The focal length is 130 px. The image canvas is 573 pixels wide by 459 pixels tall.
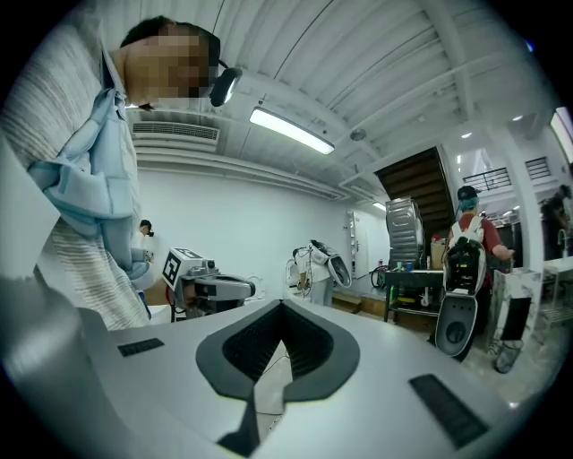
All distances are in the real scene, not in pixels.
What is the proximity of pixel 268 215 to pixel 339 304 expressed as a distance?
225.1cm

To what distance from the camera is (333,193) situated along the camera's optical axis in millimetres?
3043

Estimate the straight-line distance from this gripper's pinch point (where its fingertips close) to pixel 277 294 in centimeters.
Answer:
262.9

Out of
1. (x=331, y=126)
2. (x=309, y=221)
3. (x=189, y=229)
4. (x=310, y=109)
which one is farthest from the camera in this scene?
(x=309, y=221)

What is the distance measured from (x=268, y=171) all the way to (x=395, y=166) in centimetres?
246.8

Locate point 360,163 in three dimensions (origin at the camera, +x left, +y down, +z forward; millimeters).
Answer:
(-1572, -1411, 2349)

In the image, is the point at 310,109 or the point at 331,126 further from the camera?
the point at 331,126

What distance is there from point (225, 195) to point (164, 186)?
108.0 cm

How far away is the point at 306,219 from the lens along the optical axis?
9.930 ft

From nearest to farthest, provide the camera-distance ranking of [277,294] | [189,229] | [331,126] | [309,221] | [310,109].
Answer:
[310,109]
[331,126]
[189,229]
[277,294]
[309,221]

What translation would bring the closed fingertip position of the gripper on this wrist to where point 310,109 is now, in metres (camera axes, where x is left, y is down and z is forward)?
(-0.312, -1.440, 1.086)

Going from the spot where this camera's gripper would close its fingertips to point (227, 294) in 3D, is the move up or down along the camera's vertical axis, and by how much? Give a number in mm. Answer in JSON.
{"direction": "down", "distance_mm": 45}

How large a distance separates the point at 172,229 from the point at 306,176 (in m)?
2.87

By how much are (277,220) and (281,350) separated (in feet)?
7.03

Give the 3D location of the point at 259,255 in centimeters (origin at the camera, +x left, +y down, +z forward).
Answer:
(43.6, 42.1, 241.4)

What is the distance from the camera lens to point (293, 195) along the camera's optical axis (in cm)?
292.8

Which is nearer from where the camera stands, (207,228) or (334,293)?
(207,228)

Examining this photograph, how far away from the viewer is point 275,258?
2551mm

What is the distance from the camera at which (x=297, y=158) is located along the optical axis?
233.2 cm

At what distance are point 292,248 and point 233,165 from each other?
190.5 cm

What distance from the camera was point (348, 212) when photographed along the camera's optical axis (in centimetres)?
379.9

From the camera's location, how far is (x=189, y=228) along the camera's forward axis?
192.4 cm

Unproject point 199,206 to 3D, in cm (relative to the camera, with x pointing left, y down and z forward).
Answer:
(140.5, -44.0, 202.7)

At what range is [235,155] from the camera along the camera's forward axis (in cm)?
219.3

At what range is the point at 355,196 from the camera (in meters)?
3.50

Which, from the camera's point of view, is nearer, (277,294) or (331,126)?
(331,126)

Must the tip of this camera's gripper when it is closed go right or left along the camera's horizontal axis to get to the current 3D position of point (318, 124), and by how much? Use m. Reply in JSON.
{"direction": "right", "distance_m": 0.498}
